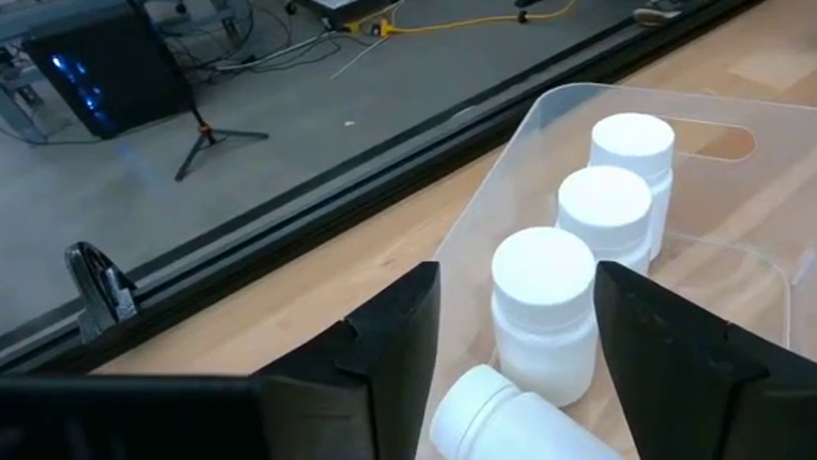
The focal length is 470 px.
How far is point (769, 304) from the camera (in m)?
0.226
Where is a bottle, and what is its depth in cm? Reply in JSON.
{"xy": [496, 422], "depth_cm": 16.4}
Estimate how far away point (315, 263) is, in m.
0.281
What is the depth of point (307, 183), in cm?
177.8
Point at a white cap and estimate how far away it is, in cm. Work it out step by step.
Pixel: (632, 138)
Endpoints: (592, 138), (673, 150)
Span in pixels = sqrt((673 - 592)**2 + (150 - 138)**2) = 82 px
Physical span ~ 3.6 cm
Distance from the camera = focal length * physical span / span in pixels = 470 * 3.6 / 82 = 20.6 cm
